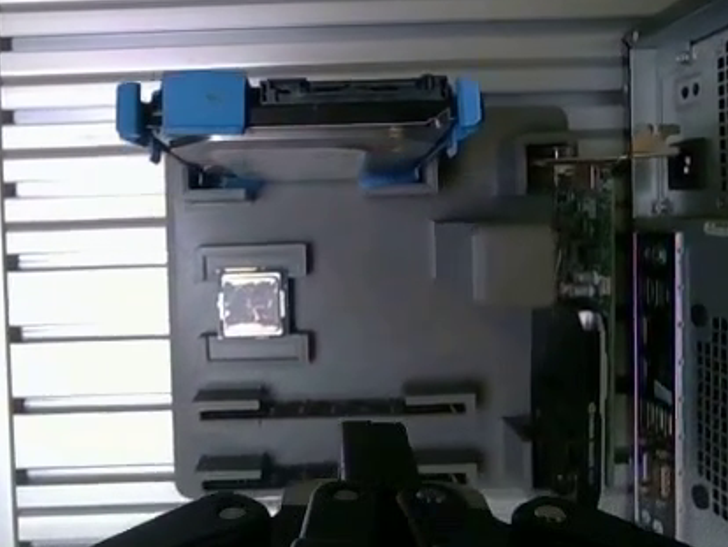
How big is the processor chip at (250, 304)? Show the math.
Physical size ≈ 3.4 cm
Edge pixels: (218, 304), (285, 304)
Size in the image = 285 - 218 = 67 px
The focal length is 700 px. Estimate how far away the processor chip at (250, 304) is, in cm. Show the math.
Depth = focal length × physical size / size in the image = 700 × 3.4 / 67 = 35.5 cm
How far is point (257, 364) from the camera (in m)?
0.367
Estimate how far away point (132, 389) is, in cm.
37.8
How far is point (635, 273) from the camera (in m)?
0.364
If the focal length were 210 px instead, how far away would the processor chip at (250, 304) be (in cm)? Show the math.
Depth = focal length × physical size / size in the image = 210 × 3.4 / 67 = 10.7 cm
